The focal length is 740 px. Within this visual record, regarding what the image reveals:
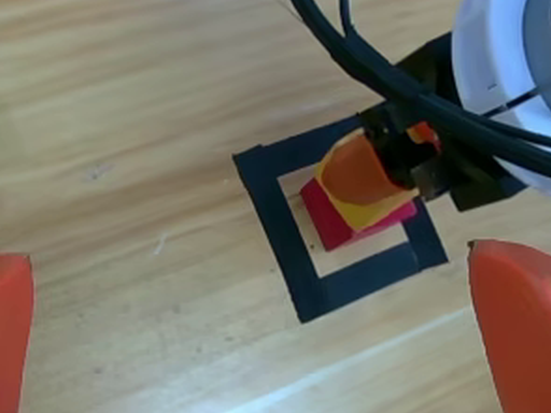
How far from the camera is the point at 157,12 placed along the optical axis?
43.1 cm

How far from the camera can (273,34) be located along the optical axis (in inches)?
17.74

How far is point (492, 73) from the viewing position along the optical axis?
0.814ft

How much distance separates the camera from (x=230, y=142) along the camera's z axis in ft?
1.392

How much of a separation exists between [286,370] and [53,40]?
22.6cm

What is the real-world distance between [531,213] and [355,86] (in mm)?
136

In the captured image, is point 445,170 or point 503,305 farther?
point 445,170

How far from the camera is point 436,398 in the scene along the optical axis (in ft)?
1.388

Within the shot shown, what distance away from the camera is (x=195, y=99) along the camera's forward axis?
42.4cm

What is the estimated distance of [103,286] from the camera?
38.2 cm

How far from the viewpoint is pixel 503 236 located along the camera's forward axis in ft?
1.519

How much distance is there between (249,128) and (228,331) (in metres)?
0.119

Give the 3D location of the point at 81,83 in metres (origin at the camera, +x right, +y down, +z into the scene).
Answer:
(-0.109, -0.069, 0.406)

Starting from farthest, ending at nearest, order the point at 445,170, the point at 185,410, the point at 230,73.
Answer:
1. the point at 230,73
2. the point at 185,410
3. the point at 445,170

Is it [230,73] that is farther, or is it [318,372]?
[230,73]

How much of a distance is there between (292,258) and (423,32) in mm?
176

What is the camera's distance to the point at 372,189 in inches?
13.72

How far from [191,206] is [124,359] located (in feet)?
0.301

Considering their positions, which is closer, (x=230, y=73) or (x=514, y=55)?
(x=514, y=55)

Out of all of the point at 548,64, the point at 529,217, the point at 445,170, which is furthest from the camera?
the point at 529,217

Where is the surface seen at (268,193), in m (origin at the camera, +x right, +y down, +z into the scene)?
(-0.005, -0.007, 0.423)

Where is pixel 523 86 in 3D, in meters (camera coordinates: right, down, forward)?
(0.080, -0.039, 0.247)

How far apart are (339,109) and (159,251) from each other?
0.141 meters
